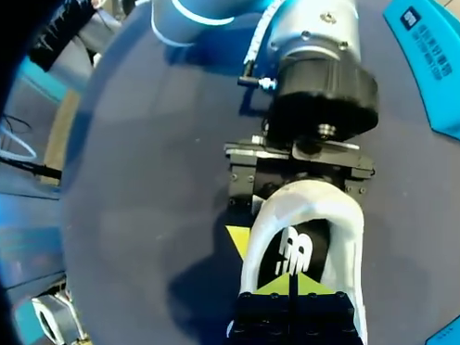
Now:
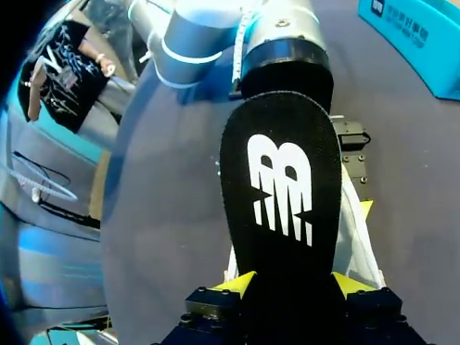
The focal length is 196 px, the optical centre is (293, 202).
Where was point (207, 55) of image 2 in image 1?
[219, 17]
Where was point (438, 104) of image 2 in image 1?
[432, 135]
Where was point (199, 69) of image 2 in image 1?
[203, 29]
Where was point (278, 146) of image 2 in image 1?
moved
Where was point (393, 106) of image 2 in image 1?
[393, 129]
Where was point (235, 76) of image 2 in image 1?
[249, 57]
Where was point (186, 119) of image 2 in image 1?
[173, 82]
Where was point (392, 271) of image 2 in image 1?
hidden
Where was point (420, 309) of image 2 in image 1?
[372, 314]
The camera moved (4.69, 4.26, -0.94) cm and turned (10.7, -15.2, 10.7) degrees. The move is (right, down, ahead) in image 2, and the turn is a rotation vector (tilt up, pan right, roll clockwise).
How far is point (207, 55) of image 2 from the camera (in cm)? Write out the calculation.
In image 1: (219, 17)
Lens distortion: too large to triangulate
Depth: about 19.1 cm
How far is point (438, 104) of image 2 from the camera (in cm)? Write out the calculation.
In image 1: (432, 135)
Lens distortion: too large to triangulate
Depth: about 22.6 cm
